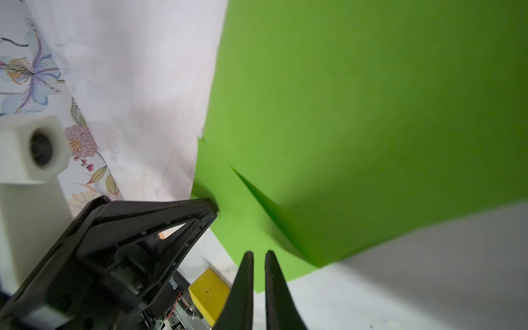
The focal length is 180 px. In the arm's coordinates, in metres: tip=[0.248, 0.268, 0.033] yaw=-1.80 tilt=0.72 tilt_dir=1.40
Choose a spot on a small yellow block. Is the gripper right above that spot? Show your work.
Small yellow block: pixel (208, 290)
Where the gripper would land: (280, 232)
Error right in the picture ≈ -0.074 m
Error up in the picture ≈ -0.130 m
Picture right, in the arm's axes = (cos(yaw), sin(yaw)) = (cos(-1.80), sin(-1.80)) = (-0.227, -0.974)
Picture up, in the arm's axes = (-sin(yaw), cos(yaw)) = (0.974, -0.227)
Move = error right · picture right + error up · picture up = -0.074 · (-0.227, -0.974) + (-0.130) · (0.974, -0.227) = (-0.110, 0.102) m
Goal = tip + move = (0.248, 0.268) + (-0.110, 0.102) = (0.138, 0.370) m
Length of the move = √((-0.110)² + 0.102²) = 0.150 m
Lined up (within 0.02 m)? 0.150 ≥ 0.02, so no
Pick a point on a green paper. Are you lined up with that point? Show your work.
Green paper: pixel (367, 115)
Where the gripper would land: (280, 232)
Error right in the picture ≈ 0.028 m
Error up in the picture ≈ 0.073 m
Picture right, in the arm's axes = (cos(yaw), sin(yaw)) = (cos(-1.80), sin(-1.80)) = (-0.227, -0.974)
Picture up, in the arm's axes = (-sin(yaw), cos(yaw)) = (0.974, -0.227)
Move = error right · picture right + error up · picture up = 0.028 · (-0.227, -0.974) + 0.073 · (0.974, -0.227) = (0.065, -0.044) m
Goal = tip + move = (0.248, 0.268) + (0.065, -0.044) = (0.313, 0.224) m
Length of the move = √(0.065² + (-0.044)²) = 0.078 m
Lined up (within 0.02 m)? 0.078 ≥ 0.02, so no
